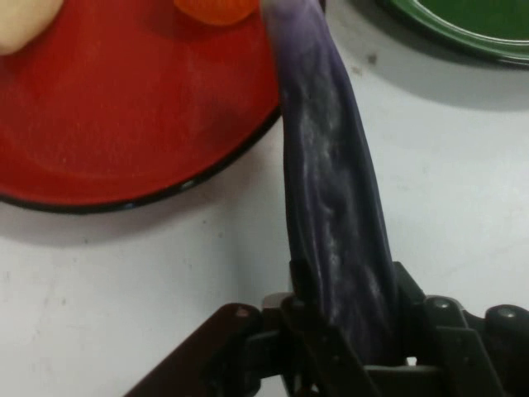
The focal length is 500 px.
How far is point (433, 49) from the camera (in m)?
0.288
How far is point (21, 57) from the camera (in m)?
0.303
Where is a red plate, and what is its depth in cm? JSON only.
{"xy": [133, 99], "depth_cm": 29.1}
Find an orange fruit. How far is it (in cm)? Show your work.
Pixel: (221, 12)
Opposite edges: (184, 12), (252, 12)
Size in the image = 252 − 184 = 68 px
Actual size ≈ 4.0 cm
Depth = focal length × actual size / size in the image = 500 × 4.0 / 68 = 29.4 cm
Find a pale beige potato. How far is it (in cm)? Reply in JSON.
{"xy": [25, 18], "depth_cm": 28.2}
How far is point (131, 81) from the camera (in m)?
0.294
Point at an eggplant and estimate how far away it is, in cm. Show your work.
Pixel: (335, 217)
Opposite edges: (285, 191), (374, 172)
Size in the image = √((374 − 285)² + (191 − 172)²) = 91 px
Actual size ≈ 3.1 cm
Depth = focal length × actual size / size in the image = 500 × 3.1 / 91 = 17.0 cm
